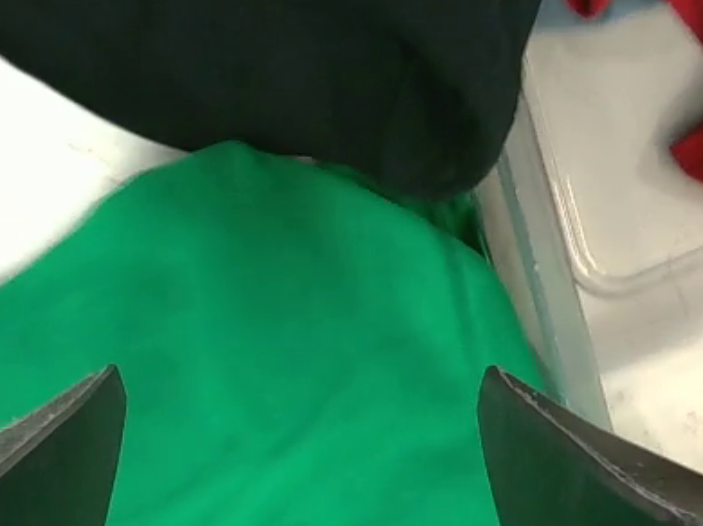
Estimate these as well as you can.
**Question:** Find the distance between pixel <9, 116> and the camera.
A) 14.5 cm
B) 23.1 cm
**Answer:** B

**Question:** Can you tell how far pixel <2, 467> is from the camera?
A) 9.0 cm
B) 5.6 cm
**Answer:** A

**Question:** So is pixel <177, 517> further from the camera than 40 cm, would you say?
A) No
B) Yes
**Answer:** A

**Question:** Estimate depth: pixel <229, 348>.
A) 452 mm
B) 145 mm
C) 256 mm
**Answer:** C

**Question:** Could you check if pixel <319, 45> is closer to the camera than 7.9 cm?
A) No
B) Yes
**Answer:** A

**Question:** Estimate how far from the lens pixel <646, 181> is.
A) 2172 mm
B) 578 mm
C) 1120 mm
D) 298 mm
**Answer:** D

